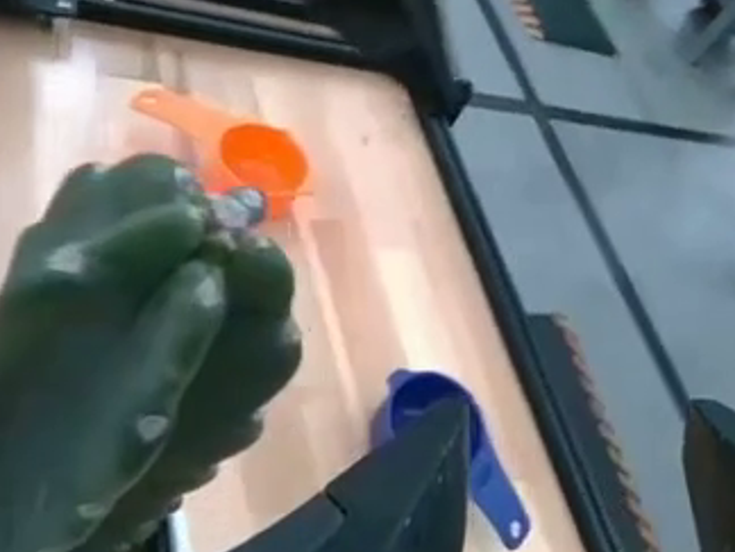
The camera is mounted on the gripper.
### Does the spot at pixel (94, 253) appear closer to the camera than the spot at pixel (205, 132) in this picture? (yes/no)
Yes.

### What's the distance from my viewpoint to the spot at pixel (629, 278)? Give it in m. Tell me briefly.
Estimated at 2.191 metres.

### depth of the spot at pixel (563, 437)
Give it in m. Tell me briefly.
Looks like 0.573 metres.

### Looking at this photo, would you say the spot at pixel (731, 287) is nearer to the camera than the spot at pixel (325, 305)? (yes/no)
No.

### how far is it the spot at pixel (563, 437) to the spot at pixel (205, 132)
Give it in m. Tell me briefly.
Roughly 0.362 metres in a straight line.

